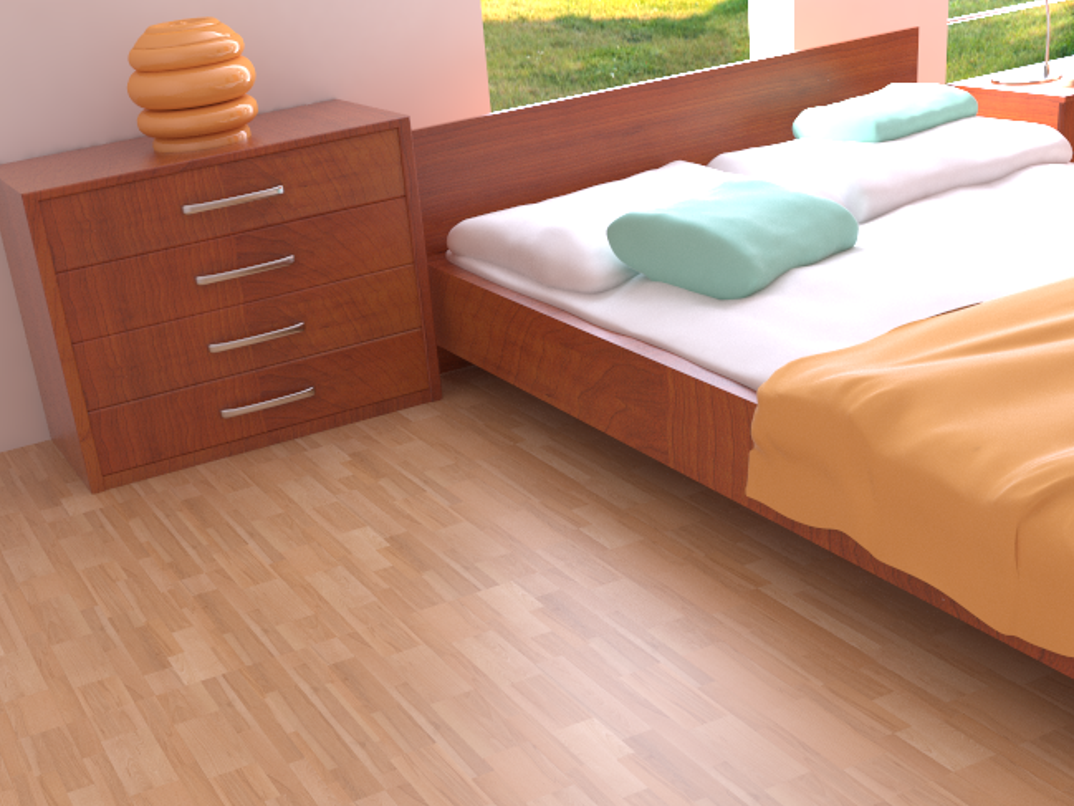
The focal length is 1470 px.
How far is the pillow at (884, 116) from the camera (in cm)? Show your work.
Opposite edges: (799, 138), (964, 91)
Actual size: about 40.2 cm
Size in the image = sqrt((964 - 799)^2 + (138 - 91)^2) = 172 px
Depth = focal length * actual size / size in the image = 1470 * 40.2 / 172 = 343.6 cm
